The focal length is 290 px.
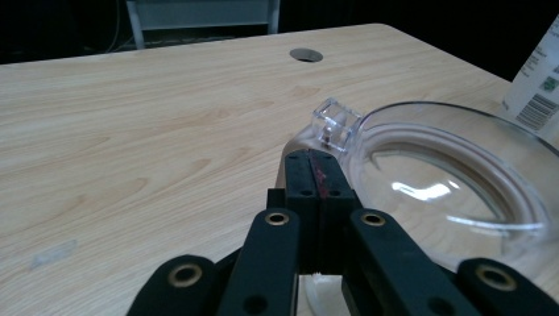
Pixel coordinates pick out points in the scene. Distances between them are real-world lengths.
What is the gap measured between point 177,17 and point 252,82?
134.3 centimetres

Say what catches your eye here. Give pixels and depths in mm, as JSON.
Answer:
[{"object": "pouch", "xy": [537, 84], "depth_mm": 295}]

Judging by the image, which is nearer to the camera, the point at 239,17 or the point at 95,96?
the point at 95,96

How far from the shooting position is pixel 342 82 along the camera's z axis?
0.369 meters

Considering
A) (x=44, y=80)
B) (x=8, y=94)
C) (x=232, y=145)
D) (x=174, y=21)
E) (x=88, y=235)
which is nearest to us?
(x=88, y=235)

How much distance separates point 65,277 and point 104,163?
9.2 centimetres

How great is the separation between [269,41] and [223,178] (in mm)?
294

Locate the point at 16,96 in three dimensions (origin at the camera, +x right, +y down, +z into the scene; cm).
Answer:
(-25.5, -6.0, 27.5)

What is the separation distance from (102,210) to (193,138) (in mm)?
93

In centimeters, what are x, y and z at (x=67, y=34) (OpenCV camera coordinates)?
(-86.2, -50.4, 115.4)

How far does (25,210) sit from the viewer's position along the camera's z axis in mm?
188

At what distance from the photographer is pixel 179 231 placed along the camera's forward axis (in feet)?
0.620

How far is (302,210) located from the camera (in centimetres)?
7.9

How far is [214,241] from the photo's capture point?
18.6 centimetres

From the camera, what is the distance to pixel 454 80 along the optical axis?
407 millimetres

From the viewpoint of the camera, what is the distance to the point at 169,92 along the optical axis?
30.8cm

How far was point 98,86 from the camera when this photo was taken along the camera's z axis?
303mm

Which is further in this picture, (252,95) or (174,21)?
(174,21)
